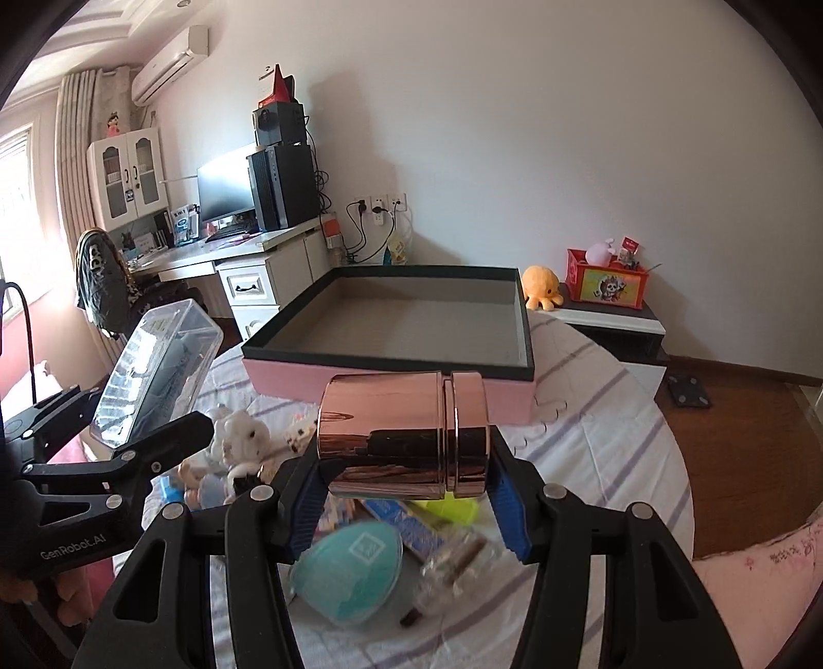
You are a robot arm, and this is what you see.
Q1. Moving from the rose-gold cylinder at [392, 435] to the monitor, does the horizontal pixel coordinate increase?
A1. No

Q2. If the monitor were pushed straight away from the rose-gold cylinder at [392, 435], which way would it move from the camera's view, left or right?
A2. Left

Q3. To get the rose-gold cylinder at [392, 435] sharp after focusing on the monitor, would the focus have to move farther out?
A3. No

